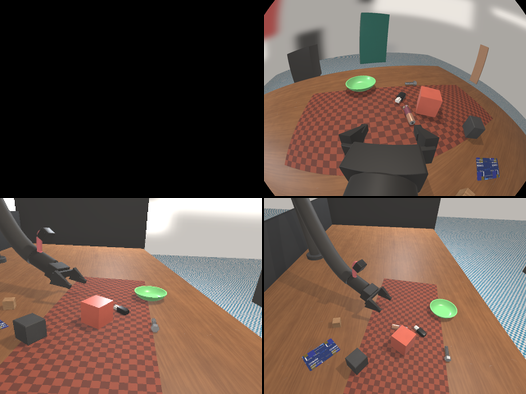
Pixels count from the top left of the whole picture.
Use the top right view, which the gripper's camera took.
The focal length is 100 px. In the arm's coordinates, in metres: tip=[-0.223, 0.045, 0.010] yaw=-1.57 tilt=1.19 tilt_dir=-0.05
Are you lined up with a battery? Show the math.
Battery: at (408, 115)
Going straight down, the gripper lands at: (388, 143)
Error right in the picture ≈ 0.038 m
Error up in the picture ≈ 0.062 m
Picture right, in the arm's axes = (cos(yaw), sin(yaw)) = (cos(-1.57), sin(-1.57)) = (0.001, -1.000)
Picture up, in the arm's axes = (-sin(yaw), cos(yaw)) = (1.000, 0.001)
Move = error right × picture right + error up × picture up = 0.038 × (0.001, -1.000) + 0.062 × (1.000, 0.001) = (0.062, -0.038) m
Goal = tip + move = (-0.223, 0.045) + (0.062, -0.038) = (-0.161, 0.007) m
Length of the move = √(0.062² + (-0.038)²) = 0.073 m
Lined up (within 0.02 m)? 0.073 ≥ 0.02, so no
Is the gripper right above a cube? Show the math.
Cube: at (429, 101)
Going straight down, the gripper lands at: (388, 143)
Error right in the picture ≈ 0.080 m
Error up in the picture ≈ 0.078 m
Picture right, in the arm's axes = (cos(yaw), sin(yaw)) = (cos(-1.57), sin(-1.57)) = (0.001, -1.000)
Picture up, in the arm's axes = (-sin(yaw), cos(yaw)) = (1.000, 0.001)
Move = error right × picture right + error up × picture up = 0.080 × (0.001, -1.000) + 0.078 × (1.000, 0.001) = (0.078, -0.080) m
Goal = tip + move = (-0.223, 0.045) + (0.078, -0.080) = (-0.145, -0.035) m
Length of the move = √(0.078² + (-0.080)²) = 0.112 m
Lined up (within 0.02 m)? 0.112 ≥ 0.02, so no
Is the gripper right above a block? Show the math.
Block: at (473, 127)
Going straight down, the gripper lands at: (388, 143)
Error right in the picture ≈ 0.174 m
Error up in the picture ≈ 0.007 m
Picture right, in the arm's axes = (cos(yaw), sin(yaw)) = (cos(-1.57), sin(-1.57)) = (0.001, -1.000)
Picture up, in the arm's axes = (-sin(yaw), cos(yaw)) = (1.000, 0.001)
Move = error right × picture right + error up × picture up = 0.174 × (0.001, -1.000) + 0.007 × (1.000, 0.001) = (0.007, -0.174) m
Goal = tip + move = (-0.223, 0.045) + (0.007, -0.174) = (-0.216, -0.129) m
Length of the move = √(0.007² + (-0.174)²) = 0.174 m
Lined up (within 0.02 m)? 0.174 ≥ 0.02, so no
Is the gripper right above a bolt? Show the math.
Bolt: at (413, 83)
Going straight down, the gripper lands at: (388, 143)
Error right in the picture ≈ 0.071 m
Error up in the picture ≈ 0.226 m
Picture right, in the arm's axes = (cos(yaw), sin(yaw)) = (cos(-1.57), sin(-1.57)) = (0.001, -1.000)
Picture up, in the arm's axes = (-sin(yaw), cos(yaw)) = (1.000, 0.001)
Move = error right × picture right + error up × picture up = 0.071 × (0.001, -1.000) + 0.226 × (1.000, 0.001) = (0.226, -0.071) m
Goal = tip + move = (-0.223, 0.045) + (0.226, -0.071) = (0.003, -0.026) m
Length of the move = √(0.226² + (-0.071)²) = 0.237 m
Lined up (within 0.02 m)? 0.237 ≥ 0.02, so no
